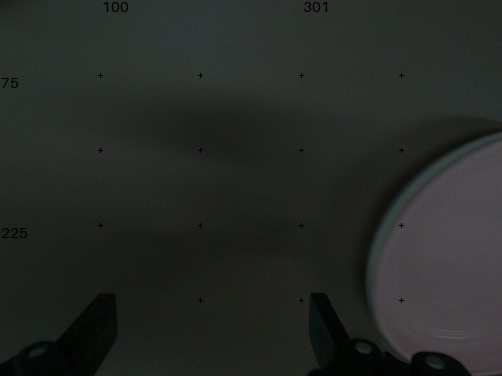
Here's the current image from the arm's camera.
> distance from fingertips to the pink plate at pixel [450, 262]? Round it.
20 centimetres from the fingertips.
